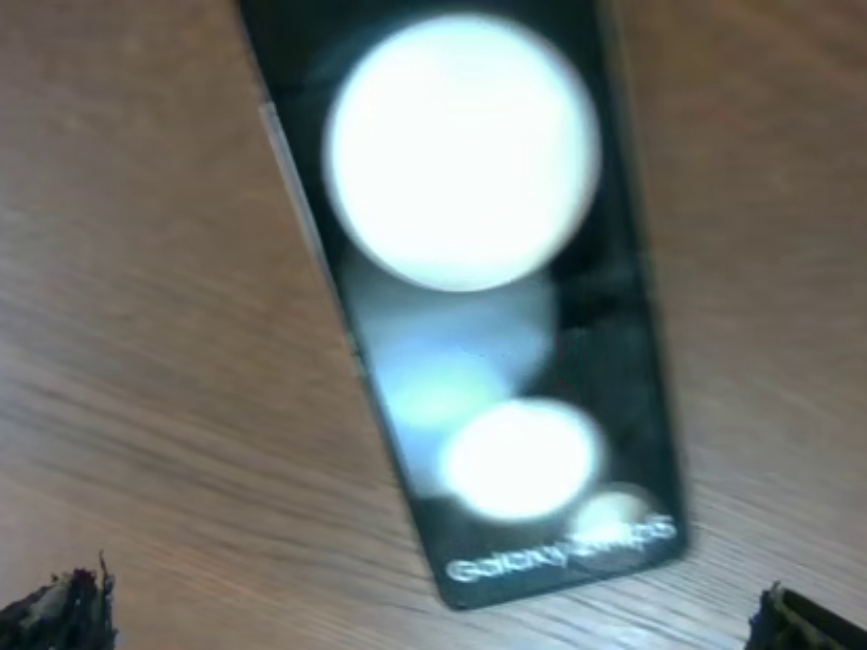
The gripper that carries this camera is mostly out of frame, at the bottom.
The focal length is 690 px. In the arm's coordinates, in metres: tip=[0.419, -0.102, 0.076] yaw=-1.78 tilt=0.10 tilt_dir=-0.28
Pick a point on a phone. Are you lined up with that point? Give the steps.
Phone: at (475, 317)
Going straight down, the gripper lands at: (438, 407)
Gap right in the image ≈ 0.009 m
Gap up in the image ≈ 0.022 m
Image right, in the arm's axes = (cos(yaw), sin(yaw)) = (cos(-1.78), sin(-1.78)) = (-0.208, -0.978)
Image up, in the arm's axes = (-sin(yaw), cos(yaw)) = (0.978, -0.208)
Move = gap right × image right + gap up × image up = 0.009 × (-0.208, -0.978) + 0.022 × (0.978, -0.208) = (0.020, -0.013) m
Target = tip + move = (0.419, -0.102) + (0.020, -0.013) = (0.439, -0.115) m
Distance to move = √(0.020² + (-0.013)²) = 0.024 m
Lined up (within 0.02 m)? 0.024 ≥ 0.02, so no
